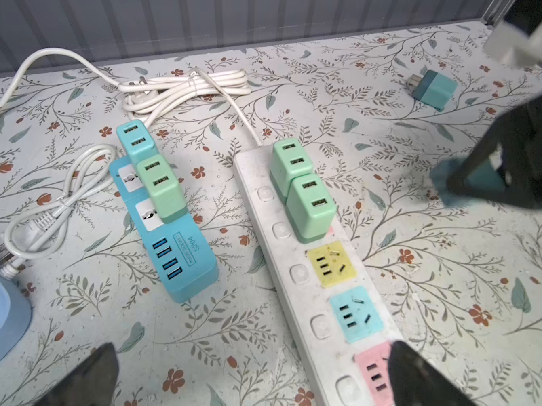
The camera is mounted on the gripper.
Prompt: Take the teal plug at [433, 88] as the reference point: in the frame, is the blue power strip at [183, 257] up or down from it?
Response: down

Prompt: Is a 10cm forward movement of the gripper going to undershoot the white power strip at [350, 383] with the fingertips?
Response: nope

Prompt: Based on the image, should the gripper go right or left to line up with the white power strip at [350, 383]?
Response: right

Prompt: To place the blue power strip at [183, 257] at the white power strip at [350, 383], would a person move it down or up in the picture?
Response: down

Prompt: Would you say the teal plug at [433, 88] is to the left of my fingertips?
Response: nope

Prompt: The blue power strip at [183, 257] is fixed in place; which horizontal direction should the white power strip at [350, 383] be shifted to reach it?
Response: left

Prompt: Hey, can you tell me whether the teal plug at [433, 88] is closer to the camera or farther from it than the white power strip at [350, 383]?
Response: farther

